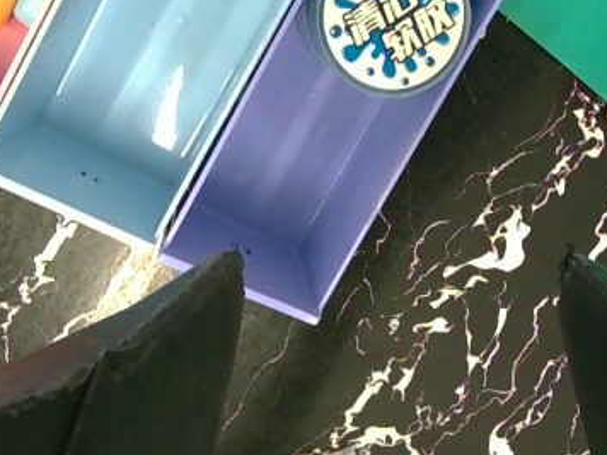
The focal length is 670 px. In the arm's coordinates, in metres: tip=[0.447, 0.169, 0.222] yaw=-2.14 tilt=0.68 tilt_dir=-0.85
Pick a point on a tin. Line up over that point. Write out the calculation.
Tin: at (391, 19)
Going straight down, the gripper lands at: (312, 131)
Offset right in the picture ≈ 0.027 m
Offset up in the picture ≈ 0.055 m
Picture right, in the arm's axes = (cos(yaw), sin(yaw)) = (cos(-2.14), sin(-2.14)) = (-0.539, -0.842)
Picture up, in the arm's axes = (-sin(yaw), cos(yaw)) = (0.842, -0.539)
Move = offset right × picture right + offset up × picture up = 0.027 × (-0.539, -0.842) + 0.055 × (0.842, -0.539) = (0.032, -0.052) m
New position = tip + move = (0.447, 0.169) + (0.032, -0.052) = (0.479, 0.117) m
Distance to move = √(0.032² + (-0.052)²) = 0.061 m
Lined up before the move (within 0.02 m)? 0.061 ≥ 0.02, so no
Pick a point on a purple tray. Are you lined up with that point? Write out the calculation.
Purple tray: at (278, 190)
Going straight down, the gripper lands at: (312, 131)
Offset right in the picture ≈ -0.018 m
Offset up in the picture ≈ -0.031 m
Picture right, in the arm's axes = (cos(yaw), sin(yaw)) = (cos(-2.14), sin(-2.14)) = (-0.539, -0.842)
Picture up, in the arm's axes = (-sin(yaw), cos(yaw)) = (0.842, -0.539)
Move = offset right × picture right + offset up × picture up = -0.018 × (-0.539, -0.842) + (-0.031) × (0.842, -0.539) = (-0.016, 0.032) m
New position = tip + move = (0.447, 0.169) + (-0.016, 0.032) = (0.431, 0.201) m
Distance to move = √((-0.016)² + 0.032²) = 0.036 m
Lined up (within 0.02 m)? 0.036 ≥ 0.02, so no
